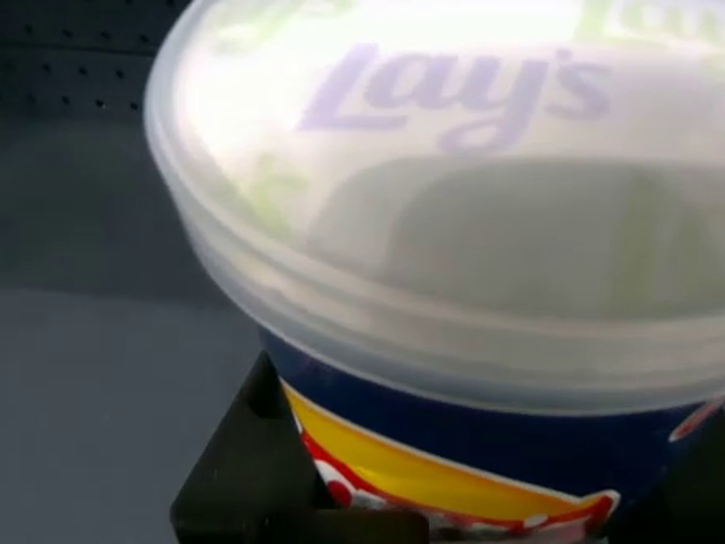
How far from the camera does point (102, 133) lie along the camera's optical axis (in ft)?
1.348

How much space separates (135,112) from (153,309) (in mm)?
182

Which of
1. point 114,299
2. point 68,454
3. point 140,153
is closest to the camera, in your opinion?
point 68,454

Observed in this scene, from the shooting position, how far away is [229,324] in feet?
0.964

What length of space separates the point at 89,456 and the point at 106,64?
27.0cm

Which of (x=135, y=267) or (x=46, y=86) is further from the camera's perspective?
(x=46, y=86)

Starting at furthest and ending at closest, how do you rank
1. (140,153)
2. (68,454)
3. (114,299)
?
(140,153)
(114,299)
(68,454)

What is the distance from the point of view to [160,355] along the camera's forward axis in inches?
11.13

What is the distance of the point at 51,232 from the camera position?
0.345 metres

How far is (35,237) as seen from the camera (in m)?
0.343

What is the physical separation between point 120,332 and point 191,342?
3.8cm

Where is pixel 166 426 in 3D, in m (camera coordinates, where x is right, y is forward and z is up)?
(-0.088, 0.256, -0.071)

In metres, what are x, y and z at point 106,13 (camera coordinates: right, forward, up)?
(-0.164, 0.371, 0.166)

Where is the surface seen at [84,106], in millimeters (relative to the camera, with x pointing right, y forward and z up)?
(-199, 416, 120)

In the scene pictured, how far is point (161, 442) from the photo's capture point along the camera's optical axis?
25.0 centimetres

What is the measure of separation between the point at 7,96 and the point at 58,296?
19.6 cm

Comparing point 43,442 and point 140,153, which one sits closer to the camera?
point 43,442

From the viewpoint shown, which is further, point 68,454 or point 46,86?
point 46,86

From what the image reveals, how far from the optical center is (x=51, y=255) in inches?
13.10

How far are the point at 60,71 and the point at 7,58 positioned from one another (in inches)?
1.33

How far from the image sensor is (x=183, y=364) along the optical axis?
0.278 meters

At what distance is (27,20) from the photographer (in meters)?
0.385

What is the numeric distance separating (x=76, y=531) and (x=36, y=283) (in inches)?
5.88
